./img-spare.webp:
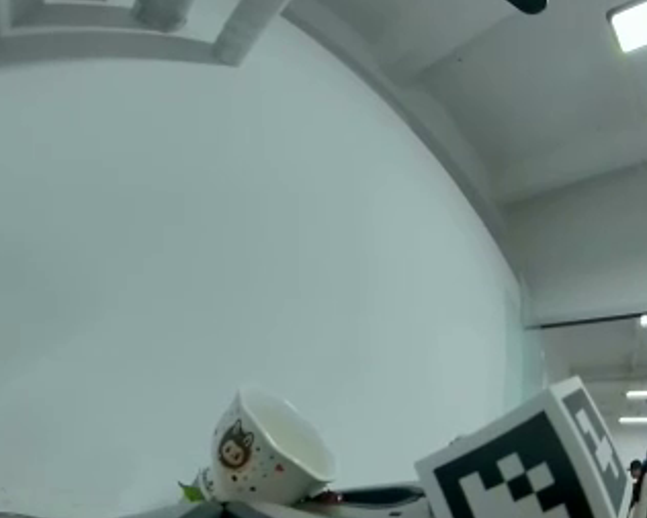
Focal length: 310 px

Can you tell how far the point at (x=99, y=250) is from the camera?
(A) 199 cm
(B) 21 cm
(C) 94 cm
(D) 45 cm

D

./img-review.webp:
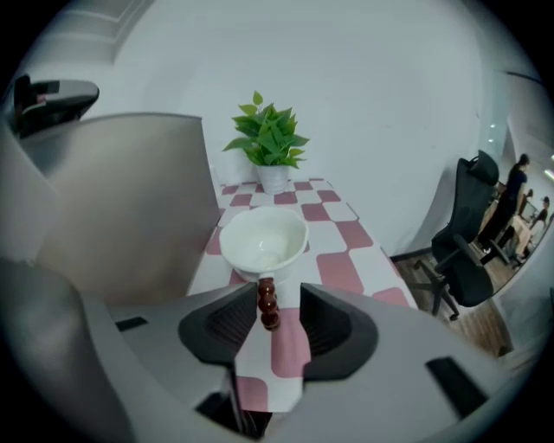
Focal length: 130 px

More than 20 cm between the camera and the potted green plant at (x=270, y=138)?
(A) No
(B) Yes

B

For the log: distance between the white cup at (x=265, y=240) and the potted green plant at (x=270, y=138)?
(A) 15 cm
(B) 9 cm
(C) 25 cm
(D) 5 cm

C

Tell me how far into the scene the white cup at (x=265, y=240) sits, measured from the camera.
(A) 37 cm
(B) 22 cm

B

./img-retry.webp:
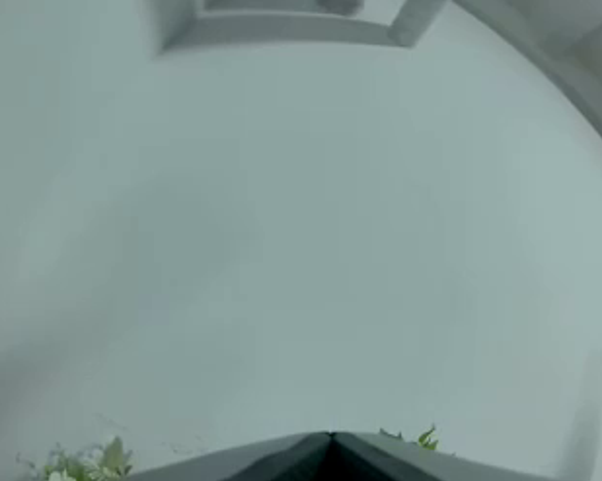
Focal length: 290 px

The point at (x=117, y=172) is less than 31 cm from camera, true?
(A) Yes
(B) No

B

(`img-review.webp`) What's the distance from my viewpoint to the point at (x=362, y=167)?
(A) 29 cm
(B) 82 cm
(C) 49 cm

C

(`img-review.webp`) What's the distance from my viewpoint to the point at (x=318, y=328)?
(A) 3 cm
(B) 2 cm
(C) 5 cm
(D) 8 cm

D

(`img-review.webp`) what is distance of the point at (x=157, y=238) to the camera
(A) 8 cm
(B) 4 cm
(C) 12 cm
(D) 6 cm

C

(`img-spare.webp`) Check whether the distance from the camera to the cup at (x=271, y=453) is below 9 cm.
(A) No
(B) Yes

A

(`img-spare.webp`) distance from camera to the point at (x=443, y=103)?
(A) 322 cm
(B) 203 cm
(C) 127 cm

B

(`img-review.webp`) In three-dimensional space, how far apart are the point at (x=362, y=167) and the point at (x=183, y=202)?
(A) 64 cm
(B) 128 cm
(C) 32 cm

A

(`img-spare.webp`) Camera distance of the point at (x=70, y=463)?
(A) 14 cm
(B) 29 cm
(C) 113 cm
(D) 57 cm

B

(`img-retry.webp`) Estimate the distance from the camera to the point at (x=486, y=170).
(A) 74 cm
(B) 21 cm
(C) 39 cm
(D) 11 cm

A

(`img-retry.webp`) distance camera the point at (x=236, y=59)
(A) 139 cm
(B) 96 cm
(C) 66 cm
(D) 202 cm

C

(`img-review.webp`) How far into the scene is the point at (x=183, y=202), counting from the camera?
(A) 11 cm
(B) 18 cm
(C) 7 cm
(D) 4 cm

B

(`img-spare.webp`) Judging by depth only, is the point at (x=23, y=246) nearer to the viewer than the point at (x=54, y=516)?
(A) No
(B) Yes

A

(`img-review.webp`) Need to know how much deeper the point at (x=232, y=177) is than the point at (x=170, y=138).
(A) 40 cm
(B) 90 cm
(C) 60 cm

A

